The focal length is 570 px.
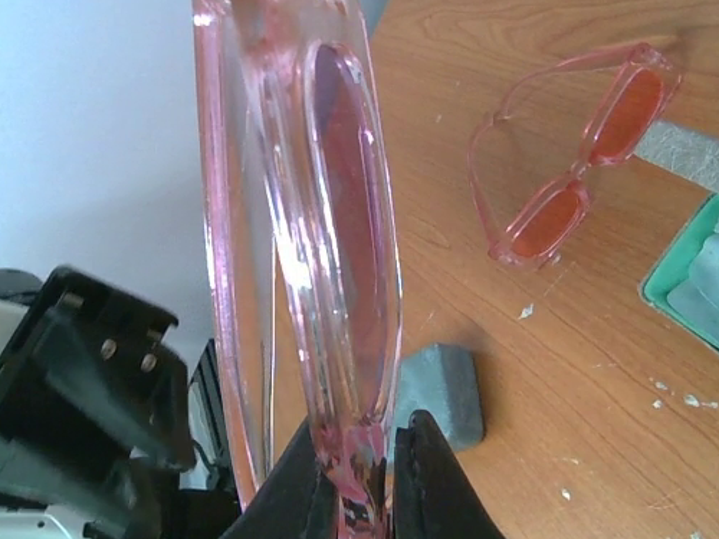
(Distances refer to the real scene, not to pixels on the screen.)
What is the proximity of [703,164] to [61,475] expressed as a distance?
0.865ft

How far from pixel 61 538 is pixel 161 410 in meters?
0.36

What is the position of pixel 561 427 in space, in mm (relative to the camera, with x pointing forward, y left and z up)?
(320, -114, -89)

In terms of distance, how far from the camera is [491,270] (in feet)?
1.31

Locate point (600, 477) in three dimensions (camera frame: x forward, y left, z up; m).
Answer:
(0.293, -0.124, -0.107)

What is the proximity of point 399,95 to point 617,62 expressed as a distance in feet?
0.86

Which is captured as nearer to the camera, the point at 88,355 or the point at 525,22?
the point at 88,355

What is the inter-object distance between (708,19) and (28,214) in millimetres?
715

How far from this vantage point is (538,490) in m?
0.32

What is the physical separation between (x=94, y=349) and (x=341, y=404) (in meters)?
0.18

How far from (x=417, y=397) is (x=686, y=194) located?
0.20 m

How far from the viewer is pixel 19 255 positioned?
70.0cm

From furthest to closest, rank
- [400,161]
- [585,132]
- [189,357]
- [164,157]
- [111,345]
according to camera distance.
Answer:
[189,357] → [164,157] → [400,161] → [585,132] → [111,345]

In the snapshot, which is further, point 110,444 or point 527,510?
point 527,510

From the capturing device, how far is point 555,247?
1.161 feet

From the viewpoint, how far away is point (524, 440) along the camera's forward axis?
1.113 feet

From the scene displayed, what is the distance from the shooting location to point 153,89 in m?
0.67

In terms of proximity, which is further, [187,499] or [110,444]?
[187,499]

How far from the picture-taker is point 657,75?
0.32 meters

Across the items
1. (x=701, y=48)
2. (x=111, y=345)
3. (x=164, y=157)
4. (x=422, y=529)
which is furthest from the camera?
(x=164, y=157)

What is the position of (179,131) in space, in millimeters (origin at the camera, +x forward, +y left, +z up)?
(706, 229, 176)

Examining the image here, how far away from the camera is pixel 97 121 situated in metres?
0.67

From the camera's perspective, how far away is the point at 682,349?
0.901 feet
